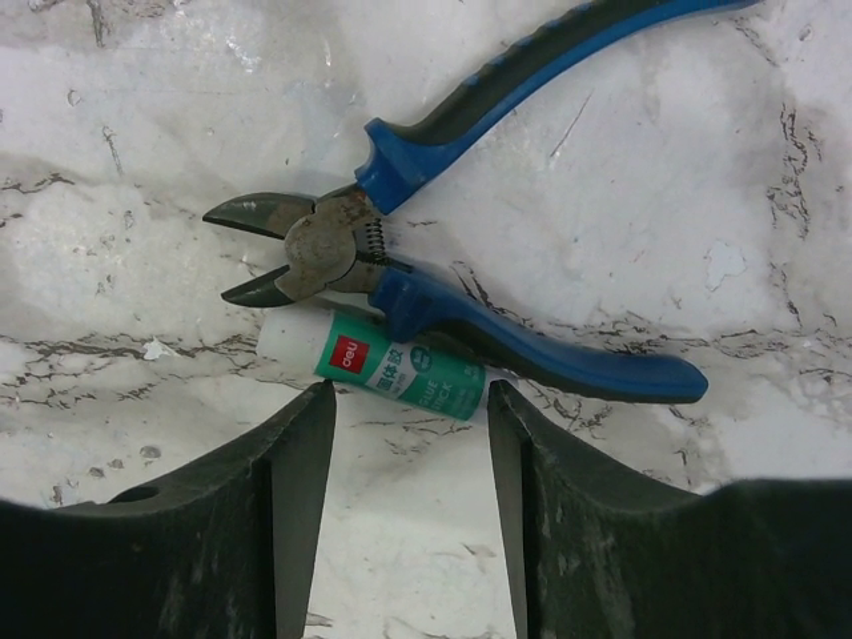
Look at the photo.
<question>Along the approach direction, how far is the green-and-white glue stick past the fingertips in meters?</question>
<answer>0.005 meters.</answer>
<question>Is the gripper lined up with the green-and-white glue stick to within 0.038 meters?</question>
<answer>Yes.</answer>
